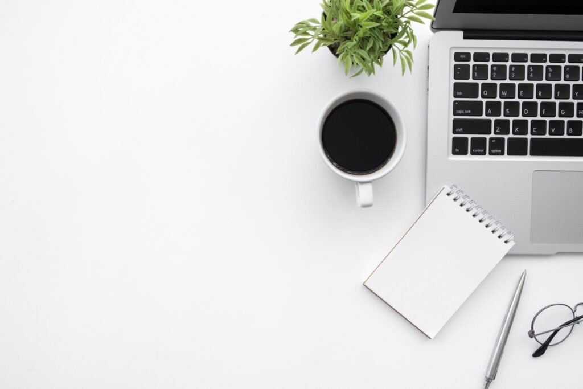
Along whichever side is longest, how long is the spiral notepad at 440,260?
14.0 cm
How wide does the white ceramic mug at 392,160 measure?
8.5 cm
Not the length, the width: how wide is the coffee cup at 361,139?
8.8 cm
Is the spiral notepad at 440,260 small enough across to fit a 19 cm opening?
Yes
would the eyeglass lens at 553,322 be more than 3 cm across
Yes
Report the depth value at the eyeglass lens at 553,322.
59.8 cm
